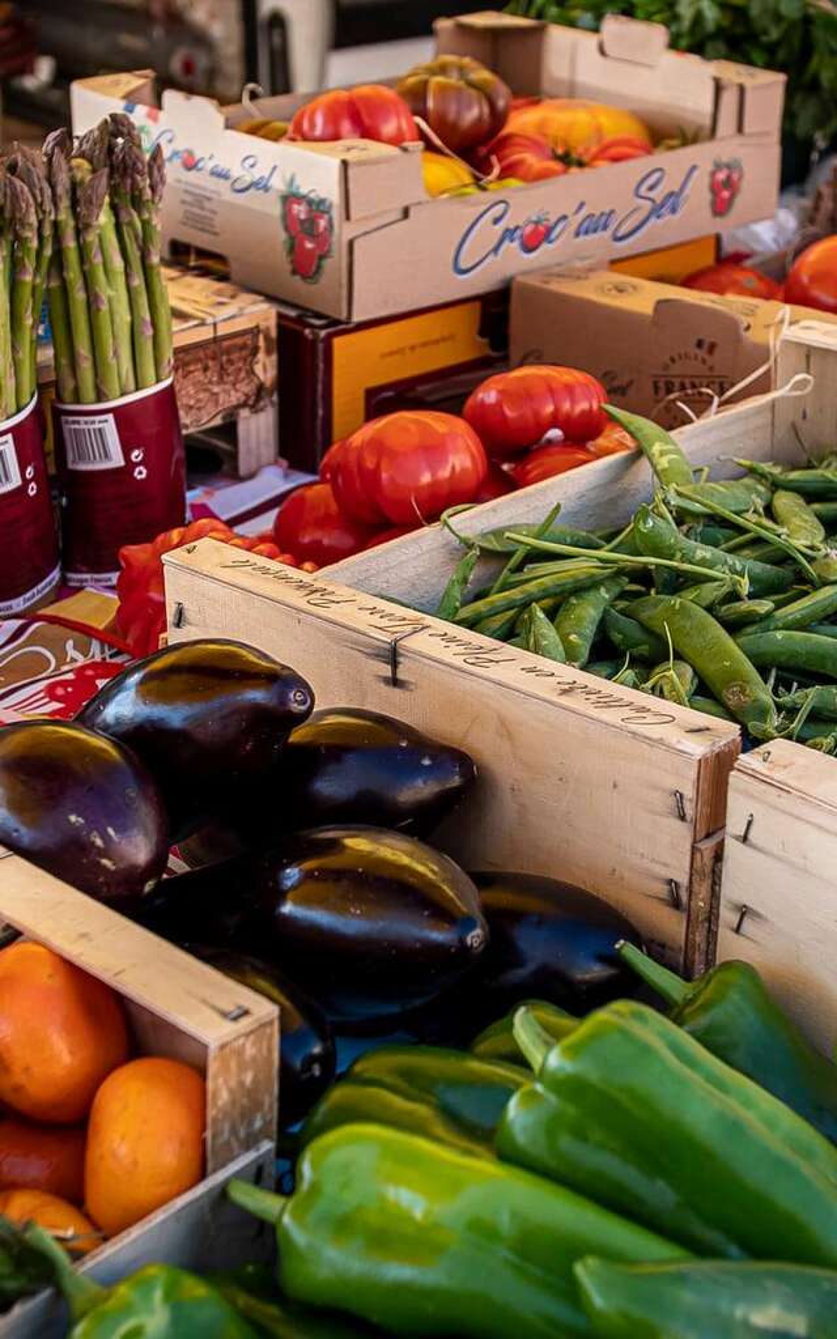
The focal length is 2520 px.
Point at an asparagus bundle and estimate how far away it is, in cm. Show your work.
Pixel: (107, 264)
Endpoints: (102, 122), (110, 398)
Span in the image = √((110 - 102)² + (398 - 122)²) = 276 px
True span ≈ 14.4 cm
Depth = focal length · true span / span in the image = 2520 · 14.4 / 276 = 131.5 cm
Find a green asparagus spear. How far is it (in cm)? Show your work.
Pixel: (71, 268)
Endpoints: (52, 134), (88, 402)
Span in the image = √((88 - 52)² + (402 - 134)²) = 270 px
True span ≈ 13.9 cm
Depth = focal length · true span / span in the image = 2520 · 13.9 / 270 = 129.7 cm
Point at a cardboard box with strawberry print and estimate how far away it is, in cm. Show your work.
Pixel: (467, 238)
Endpoints: (168, 207), (778, 143)
Span in the image = √((778 - 168)² + (207 - 143)²) = 613 px
True span ≈ 39.3 cm
Depth = focal length · true span / span in the image = 2520 · 39.3 / 613 = 161.6 cm
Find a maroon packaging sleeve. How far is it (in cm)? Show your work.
Pixel: (117, 477)
Endpoints: (88, 583), (152, 386)
Span in the image = √((152 - 88)² + (583 - 386)²) = 207 px
True span ≈ 11.1 cm
Depth = focal length · true span / span in the image = 2520 · 11.1 / 207 = 135.1 cm
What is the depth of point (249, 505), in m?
1.484
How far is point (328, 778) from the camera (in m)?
0.990
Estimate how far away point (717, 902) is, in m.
0.994
